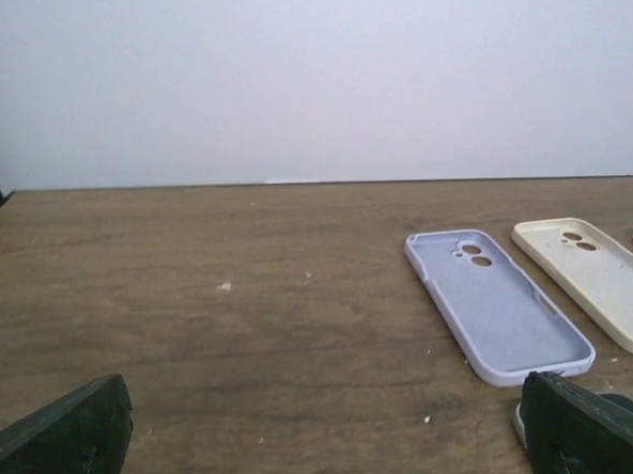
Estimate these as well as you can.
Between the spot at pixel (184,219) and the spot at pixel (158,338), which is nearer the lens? spot at pixel (158,338)
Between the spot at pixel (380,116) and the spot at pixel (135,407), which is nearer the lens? spot at pixel (135,407)
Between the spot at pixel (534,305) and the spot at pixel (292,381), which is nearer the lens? spot at pixel (292,381)
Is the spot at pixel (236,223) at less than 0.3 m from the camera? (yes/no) No
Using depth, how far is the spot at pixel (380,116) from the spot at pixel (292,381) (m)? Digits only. 0.322
